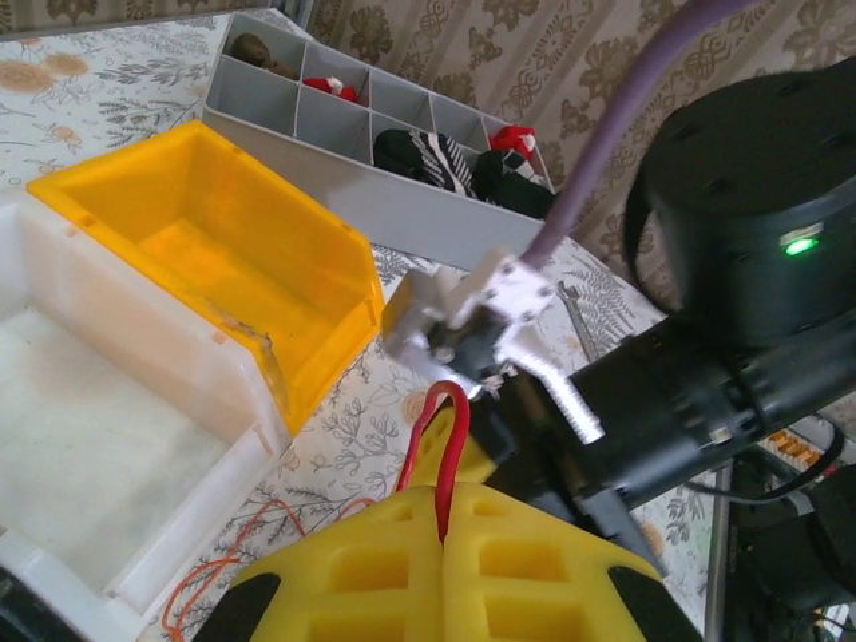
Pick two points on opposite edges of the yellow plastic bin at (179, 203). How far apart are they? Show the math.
Real size ≈ 18.1 cm
Edges: (126, 148), (352, 358)
Apparent size = √((352 − 126)² + (358 − 148)²) = 309 px
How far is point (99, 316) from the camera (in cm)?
27.6
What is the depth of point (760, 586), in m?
0.41
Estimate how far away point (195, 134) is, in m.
0.33
